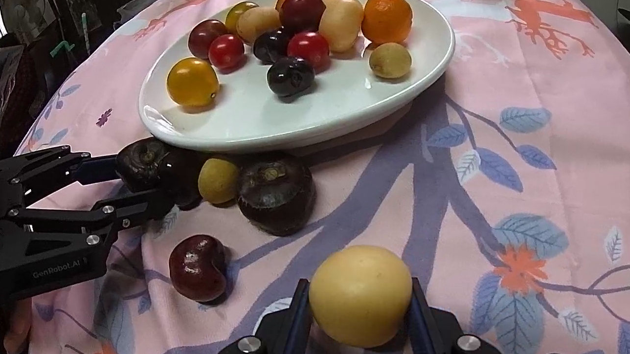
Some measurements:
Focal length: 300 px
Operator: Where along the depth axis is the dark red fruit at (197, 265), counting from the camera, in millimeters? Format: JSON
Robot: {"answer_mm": 120}
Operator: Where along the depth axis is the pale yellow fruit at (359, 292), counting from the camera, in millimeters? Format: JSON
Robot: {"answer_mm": 96}
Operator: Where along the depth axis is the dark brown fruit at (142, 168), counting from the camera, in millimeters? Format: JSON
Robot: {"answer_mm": 149}
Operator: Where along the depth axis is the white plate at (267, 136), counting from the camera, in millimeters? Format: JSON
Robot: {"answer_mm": 134}
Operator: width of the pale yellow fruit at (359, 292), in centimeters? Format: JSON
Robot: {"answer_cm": 3.6}
